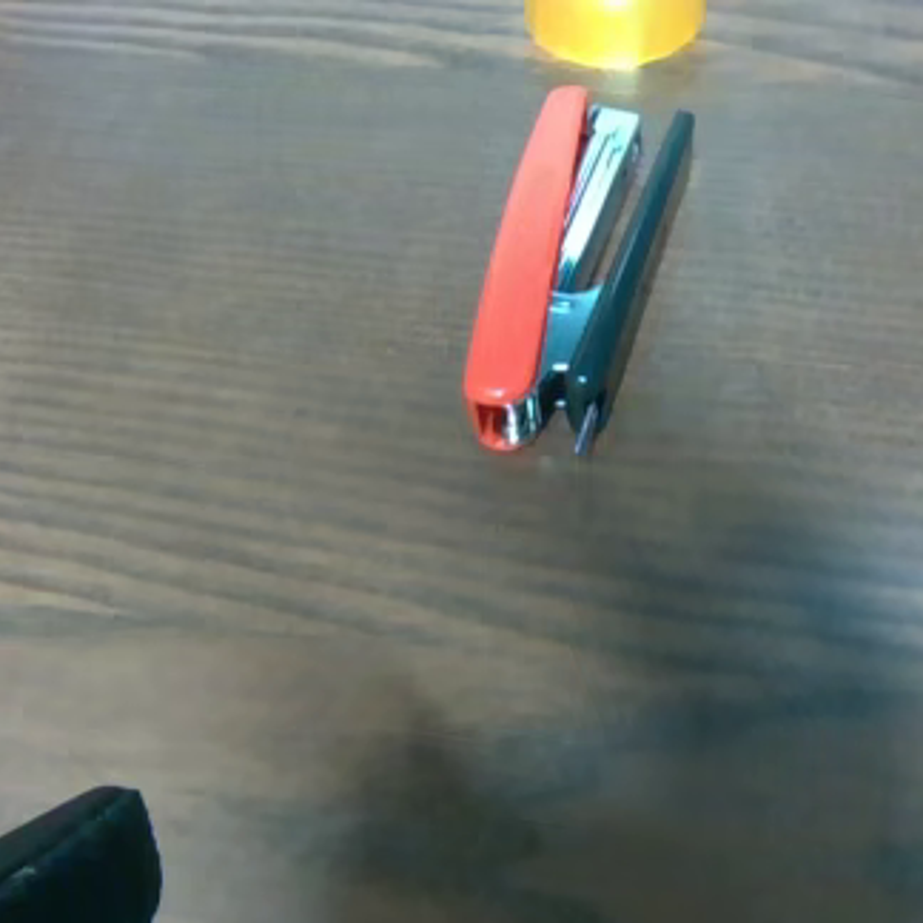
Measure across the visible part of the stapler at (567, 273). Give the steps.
Real span ≈ 3.6 cm
Edges: (494, 250), (641, 296)
Span in the image = √((641 - 494)² + (296 - 250)²) = 154 px
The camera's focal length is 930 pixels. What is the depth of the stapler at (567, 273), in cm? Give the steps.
Distance from the camera = focal length × real span / span in the image = 930 × 3.6 / 154 = 21.7 cm
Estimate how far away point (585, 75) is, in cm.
26.9
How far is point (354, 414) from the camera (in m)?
0.217
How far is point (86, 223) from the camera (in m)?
0.252
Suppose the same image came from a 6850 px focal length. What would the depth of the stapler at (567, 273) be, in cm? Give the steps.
Distance from the camera = focal length × real span / span in the image = 6850 × 3.6 / 154 = 160.1 cm
